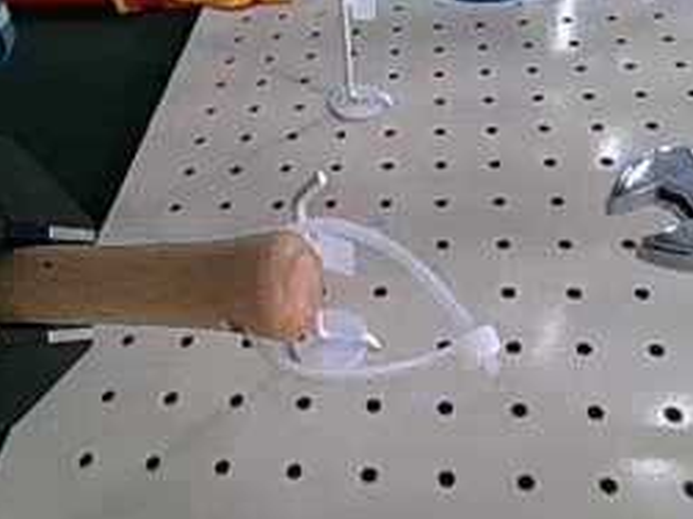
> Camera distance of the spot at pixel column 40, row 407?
Roughly 25.6 centimeters.
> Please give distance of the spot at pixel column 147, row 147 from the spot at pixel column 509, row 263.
Roughly 22.8 centimeters.
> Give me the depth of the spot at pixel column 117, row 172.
Roughly 38.4 centimeters.
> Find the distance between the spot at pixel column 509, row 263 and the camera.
Roughly 28.3 centimeters.
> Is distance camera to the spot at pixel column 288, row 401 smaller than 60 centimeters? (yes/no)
Yes.
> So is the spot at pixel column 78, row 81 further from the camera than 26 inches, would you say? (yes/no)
No.
